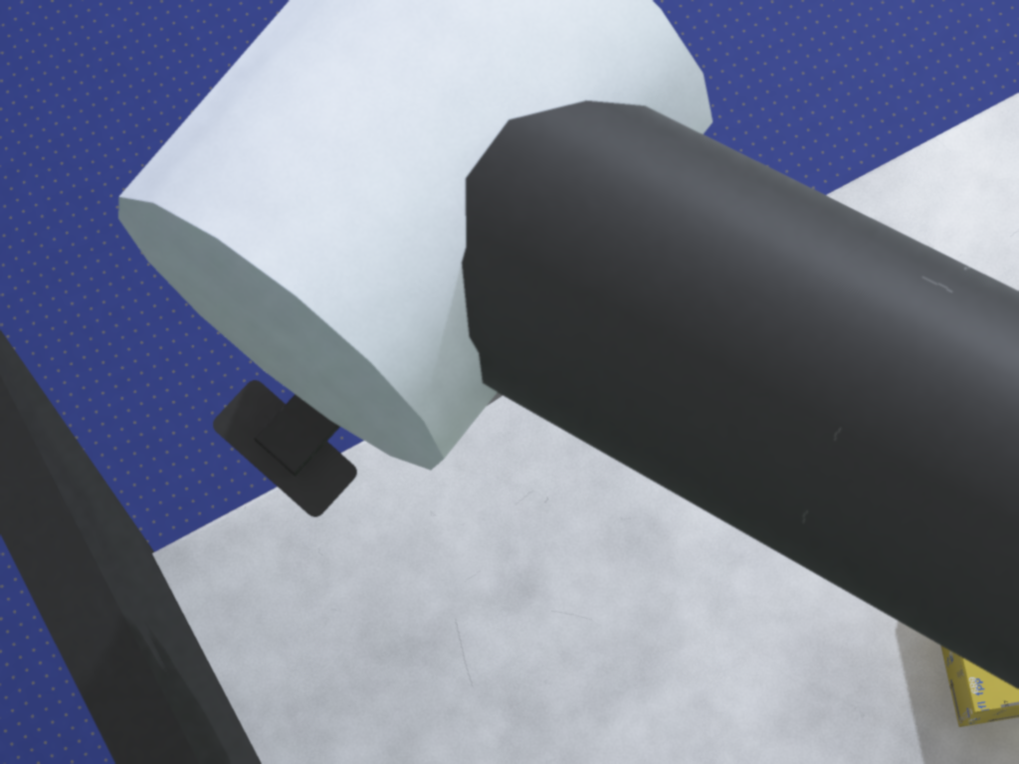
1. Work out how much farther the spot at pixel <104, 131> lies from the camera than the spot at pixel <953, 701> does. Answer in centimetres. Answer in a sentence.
The depth offset of the spot at pixel <104, 131> relative to the spot at pixel <953, 701> is 76.0 centimetres.
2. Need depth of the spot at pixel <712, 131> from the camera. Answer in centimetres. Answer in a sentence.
Relative to the camera, the spot at pixel <712, 131> sits at a depth of 179.7 centimetres.
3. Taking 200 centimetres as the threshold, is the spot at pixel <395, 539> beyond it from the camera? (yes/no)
No.
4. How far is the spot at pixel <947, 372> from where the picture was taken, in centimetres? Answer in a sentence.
The camera is separated from the spot at pixel <947, 372> by 47.4 centimetres.
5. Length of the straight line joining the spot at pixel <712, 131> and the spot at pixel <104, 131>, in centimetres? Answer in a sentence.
Taking depth into account, the spot at pixel <712, 131> and the spot at pixel <104, 131> are 47.5 centimetres apart.
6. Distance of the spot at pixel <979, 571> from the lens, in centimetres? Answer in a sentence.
The spot at pixel <979, 571> has a depth from the camera of 46.8 centimetres.
